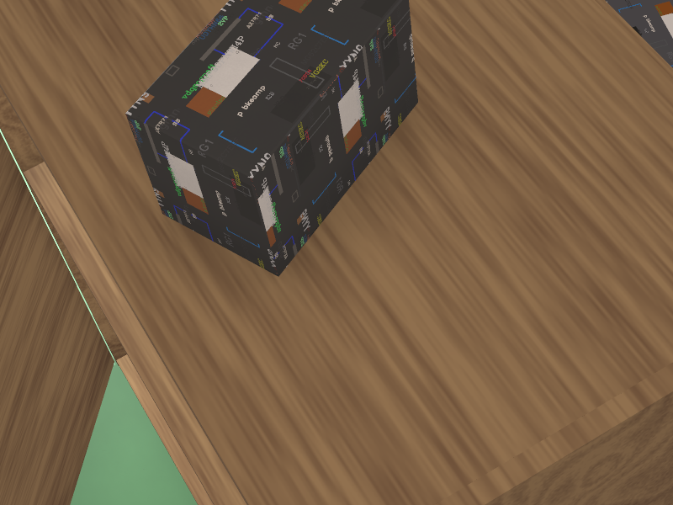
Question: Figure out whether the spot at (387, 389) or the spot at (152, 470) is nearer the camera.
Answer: The spot at (387, 389)

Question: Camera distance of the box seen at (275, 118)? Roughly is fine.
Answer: 23 inches

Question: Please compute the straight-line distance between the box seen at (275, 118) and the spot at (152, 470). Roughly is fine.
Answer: 29 inches

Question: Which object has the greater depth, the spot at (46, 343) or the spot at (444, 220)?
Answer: The spot at (46, 343)

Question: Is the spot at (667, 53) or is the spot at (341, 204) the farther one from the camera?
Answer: The spot at (667, 53)

